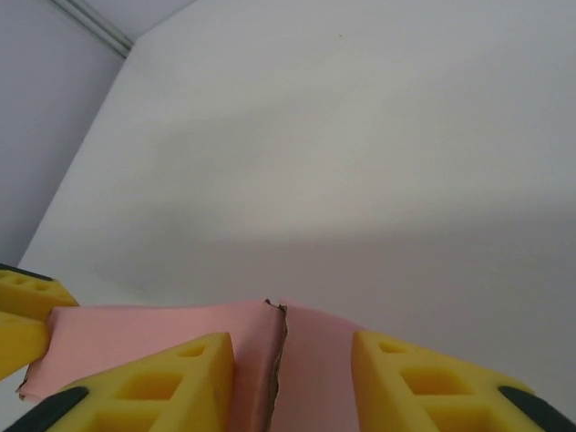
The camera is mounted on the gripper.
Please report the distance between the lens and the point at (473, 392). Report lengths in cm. 6.2 centimeters.
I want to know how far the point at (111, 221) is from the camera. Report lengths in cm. 42.3 centimeters.
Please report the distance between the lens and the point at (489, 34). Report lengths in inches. 8.3 inches.
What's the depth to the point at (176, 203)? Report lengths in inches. 13.8 inches.
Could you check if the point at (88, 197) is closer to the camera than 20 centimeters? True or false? False.
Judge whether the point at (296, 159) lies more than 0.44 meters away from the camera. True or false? False.
